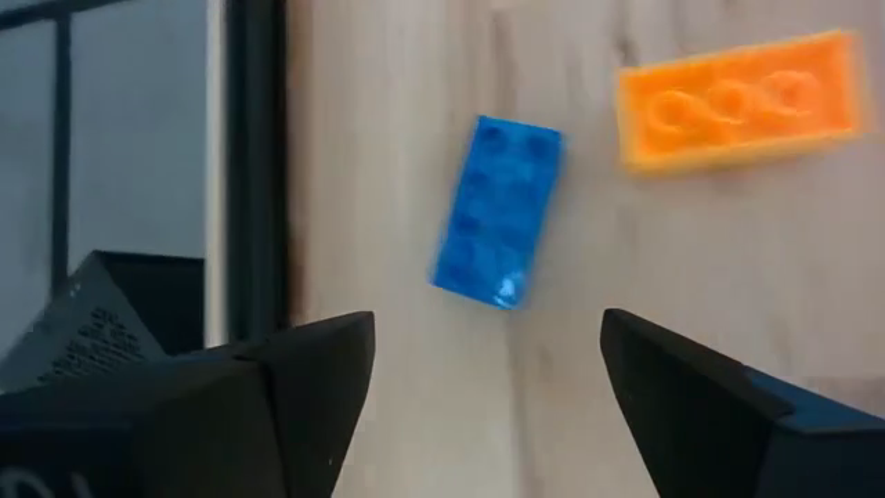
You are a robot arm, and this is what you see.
You point straight at the orange block seen at (x=737, y=101) after moving 0.072 m right and 0.053 m up.
Counting only the direction the gripper points, the blue block seen at (x=497, y=209) is ahead of the jaw tips by 0.046 m.
Going by the hand-eye camera, the hand must shift toward the blue block seen at (x=497, y=209) up.
